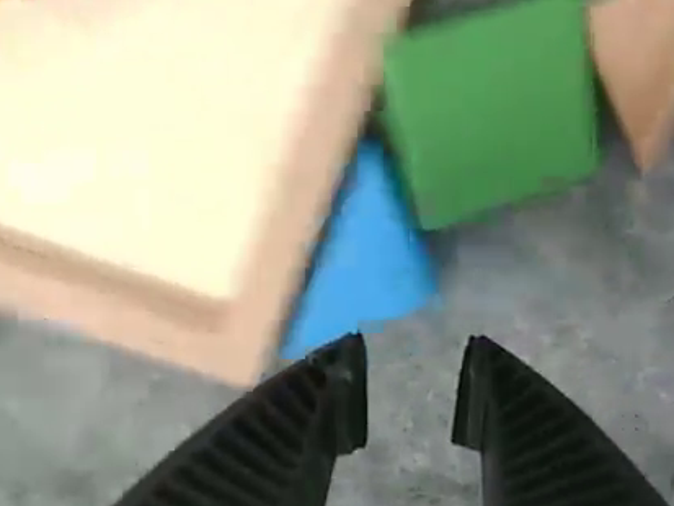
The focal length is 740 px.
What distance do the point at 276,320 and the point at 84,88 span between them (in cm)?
5.6

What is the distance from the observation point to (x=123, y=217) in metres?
0.150

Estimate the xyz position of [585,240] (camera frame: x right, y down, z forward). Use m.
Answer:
(0.050, -0.002, 0.145)

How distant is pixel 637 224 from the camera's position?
143 mm

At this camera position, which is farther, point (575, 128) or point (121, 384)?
point (121, 384)

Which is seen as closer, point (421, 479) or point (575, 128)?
point (575, 128)

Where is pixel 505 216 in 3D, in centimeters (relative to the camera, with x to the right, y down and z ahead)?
(3.3, -0.7, 14.5)

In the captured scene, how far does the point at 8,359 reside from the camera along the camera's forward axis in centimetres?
16.6

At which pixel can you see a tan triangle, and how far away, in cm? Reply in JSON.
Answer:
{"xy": [665, 36], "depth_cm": 12.3}

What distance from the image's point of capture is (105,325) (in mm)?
150

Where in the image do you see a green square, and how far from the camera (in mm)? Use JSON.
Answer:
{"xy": [492, 103], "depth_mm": 128}

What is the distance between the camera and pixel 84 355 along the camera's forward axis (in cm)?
16.4

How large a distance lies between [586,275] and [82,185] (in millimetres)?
101

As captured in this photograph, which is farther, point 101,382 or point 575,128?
point 101,382

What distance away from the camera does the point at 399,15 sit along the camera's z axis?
0.419 feet

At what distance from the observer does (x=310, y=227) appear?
0.139 m

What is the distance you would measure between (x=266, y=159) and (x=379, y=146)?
0.84 inches

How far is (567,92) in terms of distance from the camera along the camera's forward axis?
0.127 metres

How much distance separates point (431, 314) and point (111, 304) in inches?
2.49
